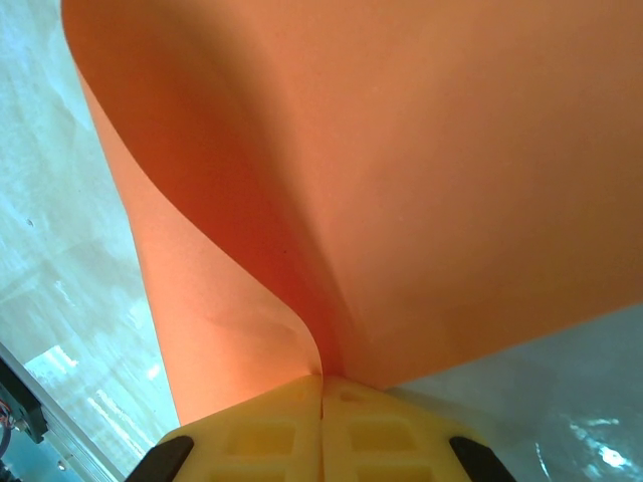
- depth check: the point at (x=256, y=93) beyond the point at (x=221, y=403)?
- no
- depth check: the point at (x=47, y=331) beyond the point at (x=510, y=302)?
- yes
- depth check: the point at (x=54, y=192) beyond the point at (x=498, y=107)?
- yes
